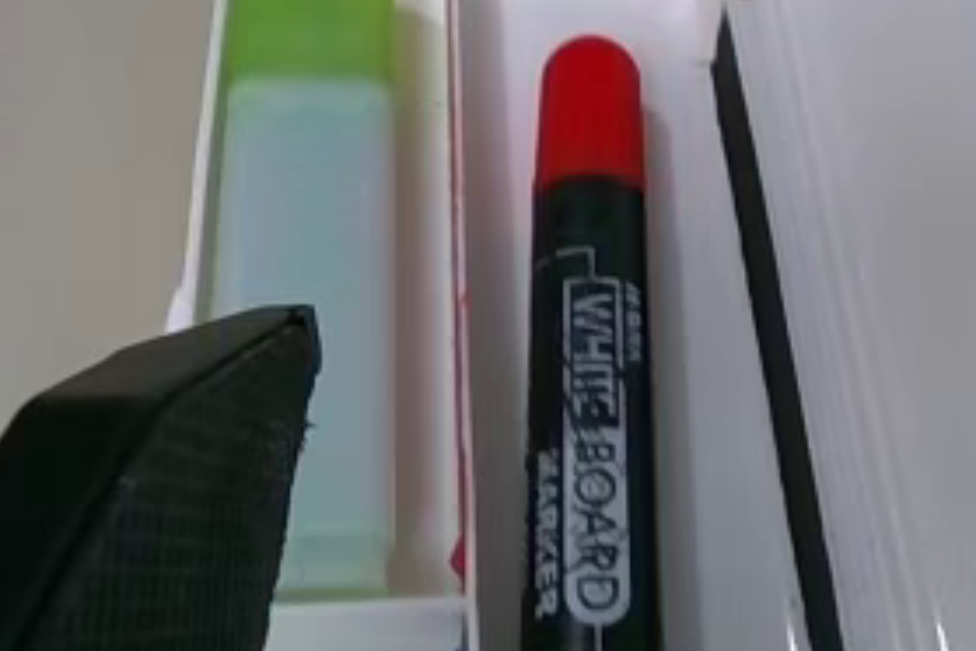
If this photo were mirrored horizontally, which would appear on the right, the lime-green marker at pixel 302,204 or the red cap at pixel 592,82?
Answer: the lime-green marker
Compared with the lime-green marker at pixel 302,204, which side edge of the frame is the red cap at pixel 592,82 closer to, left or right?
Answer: right
